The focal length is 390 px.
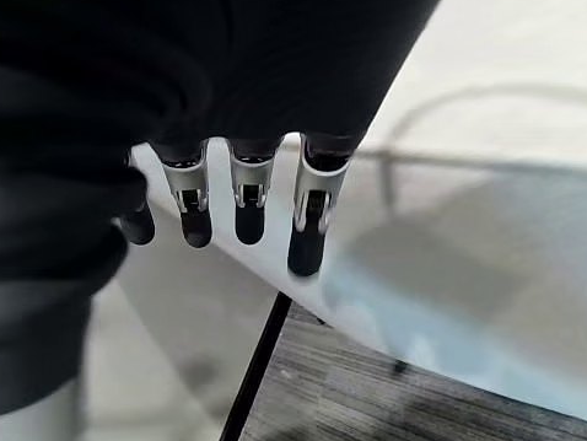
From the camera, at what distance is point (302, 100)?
0.08 m

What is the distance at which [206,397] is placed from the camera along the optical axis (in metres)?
0.79

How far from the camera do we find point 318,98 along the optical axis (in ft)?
0.27

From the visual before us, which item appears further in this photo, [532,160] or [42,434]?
[532,160]

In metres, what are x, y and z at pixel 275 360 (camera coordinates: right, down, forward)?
(-0.042, 0.341, 0.915)

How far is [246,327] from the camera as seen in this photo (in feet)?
2.76

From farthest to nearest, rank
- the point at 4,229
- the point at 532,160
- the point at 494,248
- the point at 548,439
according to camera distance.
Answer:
1. the point at 548,439
2. the point at 494,248
3. the point at 532,160
4. the point at 4,229

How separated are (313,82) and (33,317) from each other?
6.8 cm

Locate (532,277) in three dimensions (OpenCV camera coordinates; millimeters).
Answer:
(143, 36, 256)

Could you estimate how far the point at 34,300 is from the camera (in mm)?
62

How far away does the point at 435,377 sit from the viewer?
708mm

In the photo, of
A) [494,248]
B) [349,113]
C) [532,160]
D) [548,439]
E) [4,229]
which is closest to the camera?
[4,229]

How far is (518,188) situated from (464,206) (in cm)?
3.0

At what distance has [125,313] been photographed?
0.62 meters

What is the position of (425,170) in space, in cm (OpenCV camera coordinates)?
(6.7, -2.5, 21.6)

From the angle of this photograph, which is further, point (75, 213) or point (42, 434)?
point (42, 434)

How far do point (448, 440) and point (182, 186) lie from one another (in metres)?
0.68

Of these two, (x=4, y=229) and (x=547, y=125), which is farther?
(x=547, y=125)

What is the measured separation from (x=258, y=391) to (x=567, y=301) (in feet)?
2.55

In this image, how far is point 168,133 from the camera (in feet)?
0.23

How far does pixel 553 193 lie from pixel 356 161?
91mm

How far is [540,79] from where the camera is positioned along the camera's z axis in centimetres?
20.3

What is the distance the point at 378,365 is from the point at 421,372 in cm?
8.3
